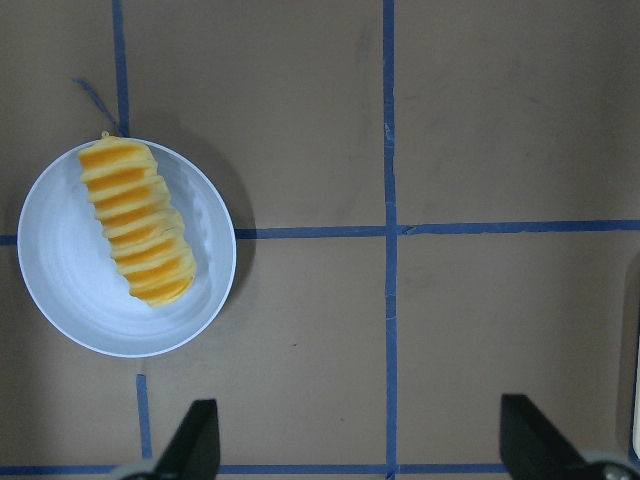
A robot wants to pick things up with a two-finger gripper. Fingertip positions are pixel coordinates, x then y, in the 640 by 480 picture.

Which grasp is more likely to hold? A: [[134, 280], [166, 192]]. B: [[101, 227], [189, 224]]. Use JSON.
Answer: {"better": "B", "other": "too_narrow"}

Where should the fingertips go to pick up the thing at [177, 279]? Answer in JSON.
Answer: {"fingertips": [[100, 231], [183, 207]]}

